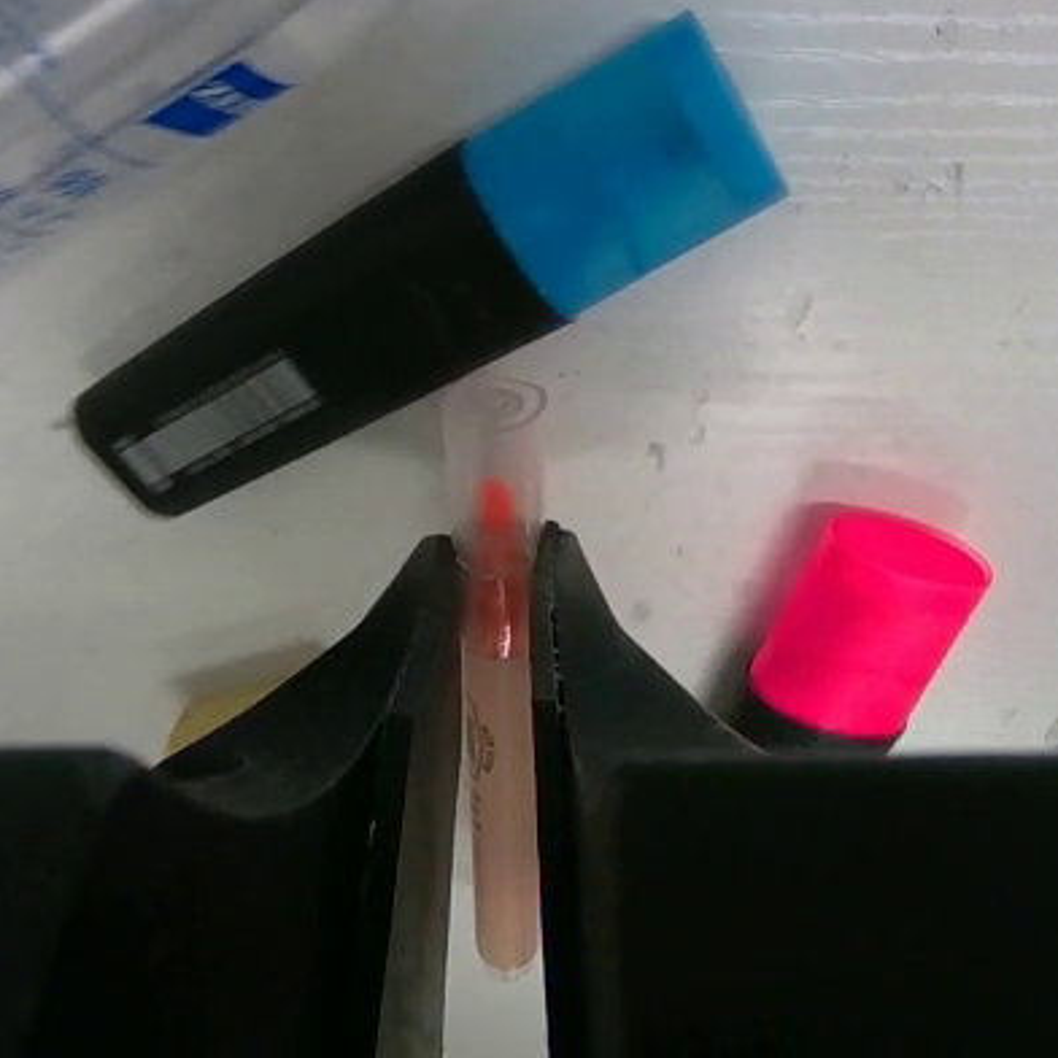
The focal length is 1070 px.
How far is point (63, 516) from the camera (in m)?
0.176
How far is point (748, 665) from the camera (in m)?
0.182
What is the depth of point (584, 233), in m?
0.129
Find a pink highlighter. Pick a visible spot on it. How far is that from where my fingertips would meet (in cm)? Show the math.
Where the fingertips would meet: at (505, 555), depth ≈ 14.9 cm
Pink highlighter: at (889, 592), depth ≈ 15.6 cm
Ahead = object depth - fingertip depth = 15.6 - 14.9 = 0.7 cm
Right of the fingertips ≈ 5.6 cm
Down from the fingertips ≈ 0.6 cm
Total distance = √(ahead² + right² + down²) = √(0.7² + 5.6² + 0.6²) = 5.7 cm
